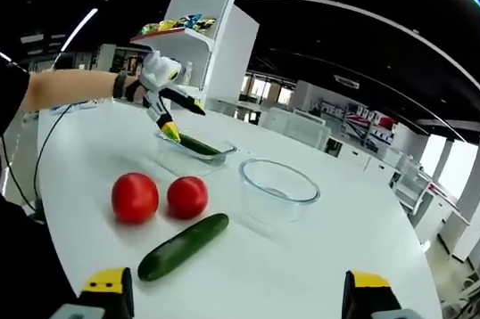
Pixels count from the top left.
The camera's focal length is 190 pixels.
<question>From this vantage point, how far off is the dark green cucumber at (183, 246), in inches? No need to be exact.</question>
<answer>8 inches.</answer>
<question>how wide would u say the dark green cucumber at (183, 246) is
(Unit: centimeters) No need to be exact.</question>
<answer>3 centimeters.</answer>
